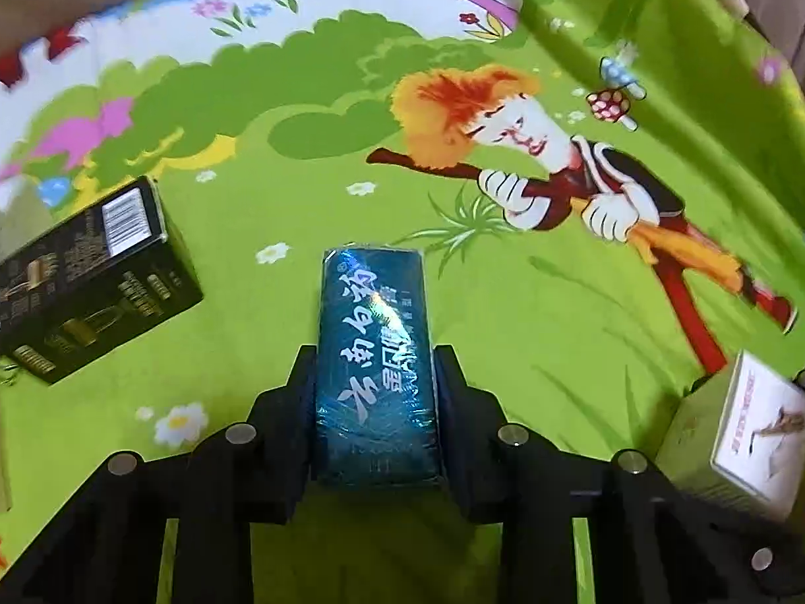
estimated width of the long shiny blue box located at 373,361 (mm)	30
depth to the long shiny blue box located at 373,361 (mm)	100
depth reading for the black box located at 96,275 (mm)	108
range the long shiny blue box located at 373,361 to the black box located at 96,275 (mm)	90
